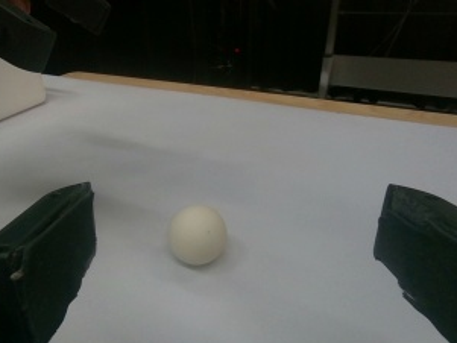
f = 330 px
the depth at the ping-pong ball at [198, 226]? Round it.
About 20cm
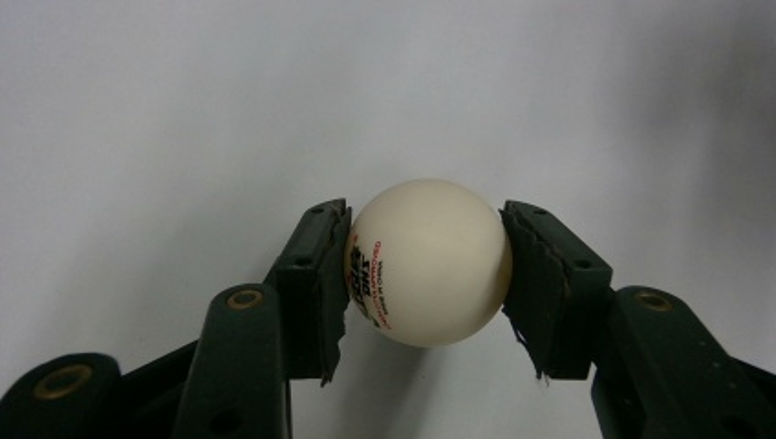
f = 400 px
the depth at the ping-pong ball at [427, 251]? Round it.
About 7cm
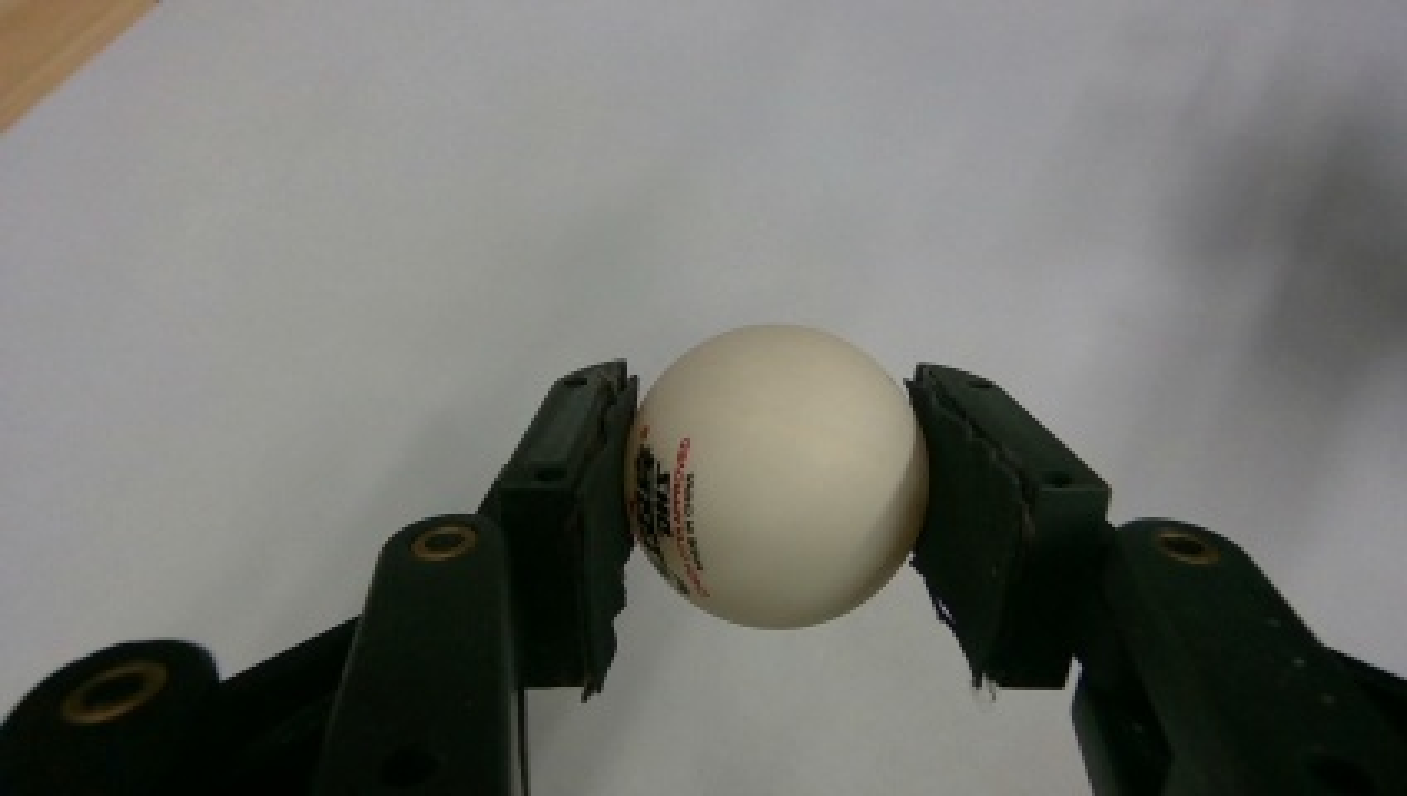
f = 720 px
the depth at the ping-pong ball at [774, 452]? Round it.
About 7cm
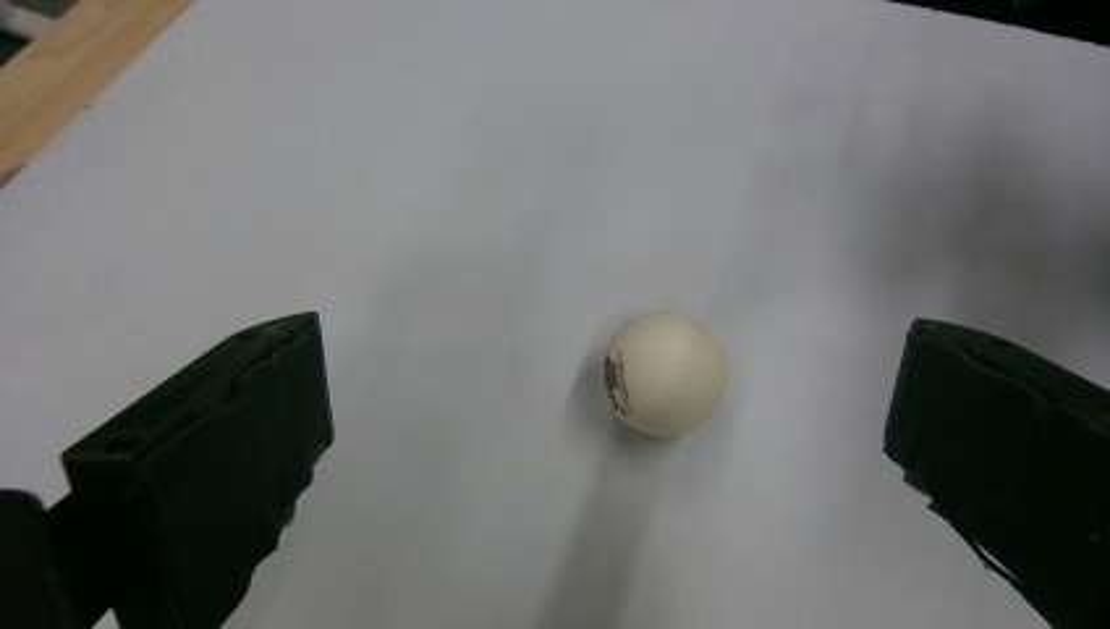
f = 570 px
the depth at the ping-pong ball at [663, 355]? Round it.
About 17cm
